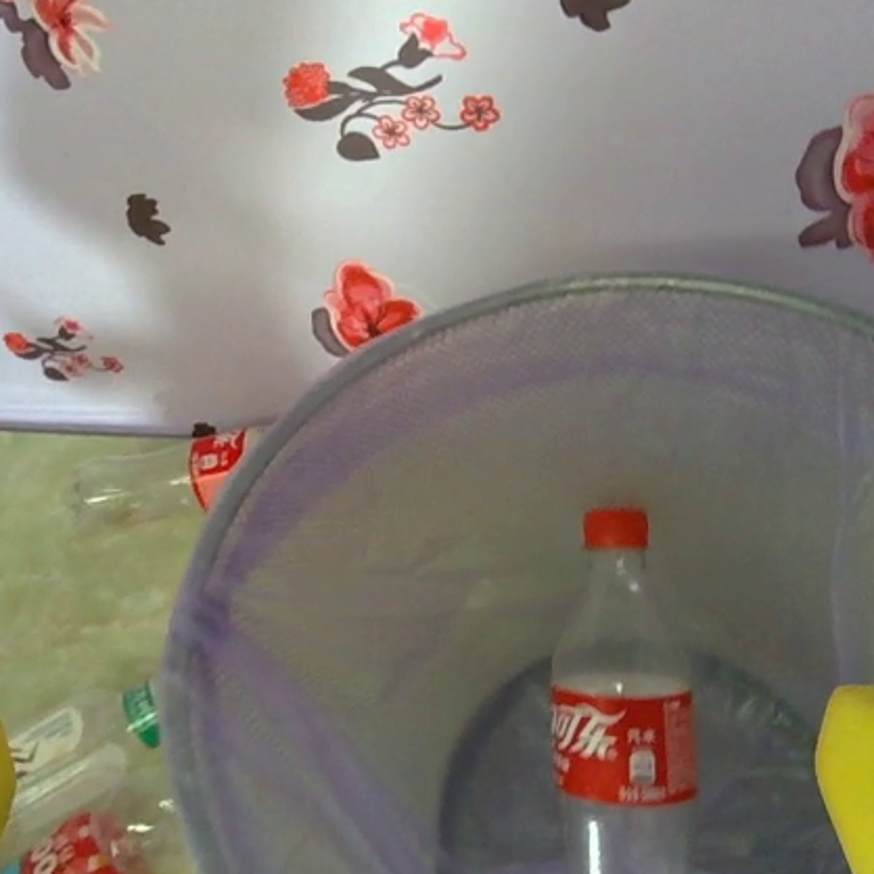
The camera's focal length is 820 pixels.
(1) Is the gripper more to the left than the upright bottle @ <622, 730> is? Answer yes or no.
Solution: Yes
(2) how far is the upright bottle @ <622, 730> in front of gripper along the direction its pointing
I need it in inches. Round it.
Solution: Approx. 7 in
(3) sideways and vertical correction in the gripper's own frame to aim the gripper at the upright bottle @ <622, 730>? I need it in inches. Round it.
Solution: Right 4 in / down 8 in
